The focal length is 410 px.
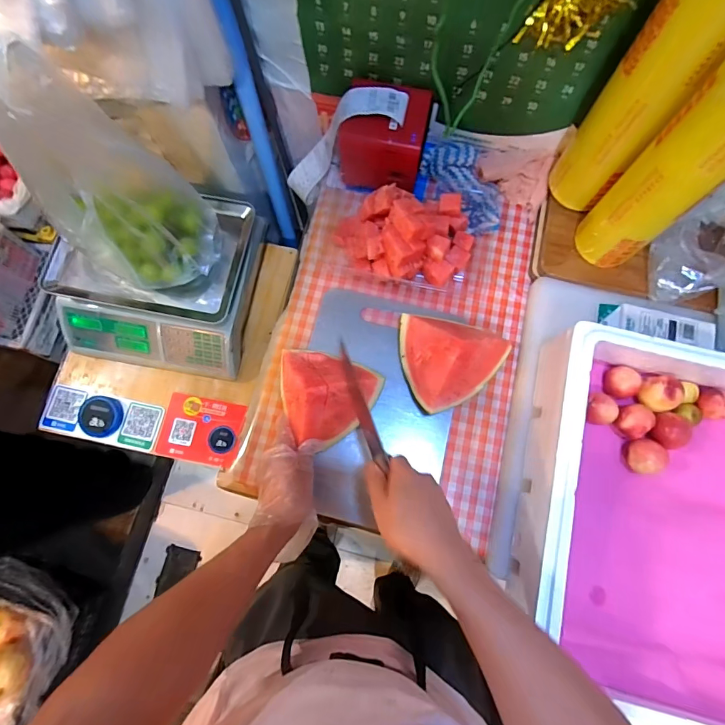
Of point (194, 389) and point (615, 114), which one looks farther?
point (194, 389)

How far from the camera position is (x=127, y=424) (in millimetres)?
793

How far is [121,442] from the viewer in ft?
2.592

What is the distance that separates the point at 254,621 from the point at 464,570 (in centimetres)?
36.5

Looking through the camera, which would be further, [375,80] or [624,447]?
[375,80]

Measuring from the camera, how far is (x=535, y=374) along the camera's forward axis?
60.4 cm

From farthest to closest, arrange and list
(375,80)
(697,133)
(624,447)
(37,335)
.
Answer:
(37,335)
(375,80)
(624,447)
(697,133)

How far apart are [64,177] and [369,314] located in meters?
0.421

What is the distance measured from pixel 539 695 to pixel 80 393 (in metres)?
0.873

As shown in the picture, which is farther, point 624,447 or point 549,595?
point 624,447

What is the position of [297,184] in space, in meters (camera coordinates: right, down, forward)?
(-0.122, -0.333, 0.773)

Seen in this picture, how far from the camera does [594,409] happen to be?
1.777ft

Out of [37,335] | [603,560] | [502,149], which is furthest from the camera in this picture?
[37,335]

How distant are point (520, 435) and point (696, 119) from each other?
405 mm

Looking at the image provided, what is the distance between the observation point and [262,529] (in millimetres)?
460

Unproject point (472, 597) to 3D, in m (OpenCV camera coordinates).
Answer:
(0.096, 0.206, 0.362)

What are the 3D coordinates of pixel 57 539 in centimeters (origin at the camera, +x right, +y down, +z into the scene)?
(-91.7, 53.3, 124.1)

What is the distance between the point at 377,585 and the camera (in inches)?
44.49

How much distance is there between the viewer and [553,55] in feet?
1.855

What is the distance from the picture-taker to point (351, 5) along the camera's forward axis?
21.52 inches

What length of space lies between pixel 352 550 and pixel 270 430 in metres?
0.873

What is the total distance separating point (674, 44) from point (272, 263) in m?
0.690

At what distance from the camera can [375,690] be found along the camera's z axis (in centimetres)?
35.6
